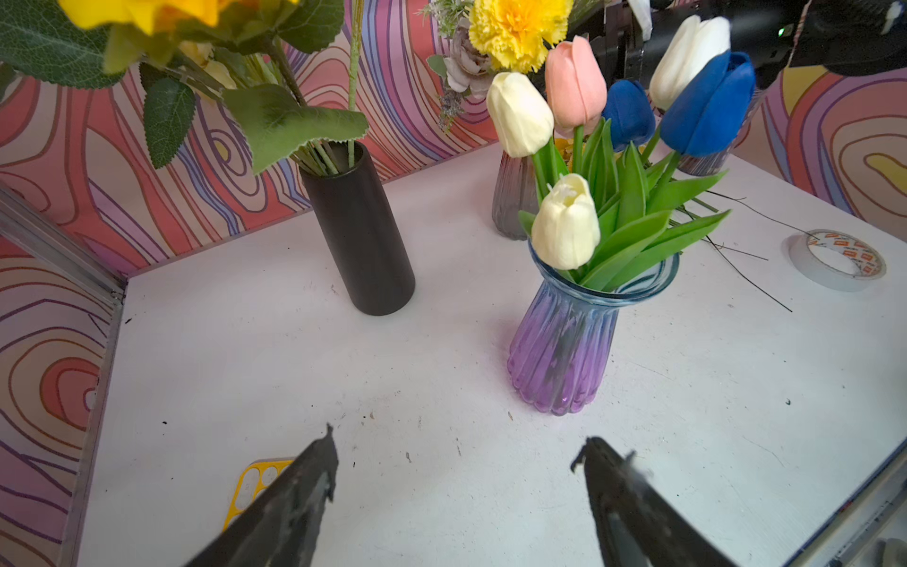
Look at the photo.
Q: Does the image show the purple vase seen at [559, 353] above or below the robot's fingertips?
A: above
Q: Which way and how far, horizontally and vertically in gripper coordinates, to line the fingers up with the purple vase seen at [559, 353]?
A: right by 3.7 in; down by 3.8 in
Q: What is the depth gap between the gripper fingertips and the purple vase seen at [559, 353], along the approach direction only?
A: 6.4 in
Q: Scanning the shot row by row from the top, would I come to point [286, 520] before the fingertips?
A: no
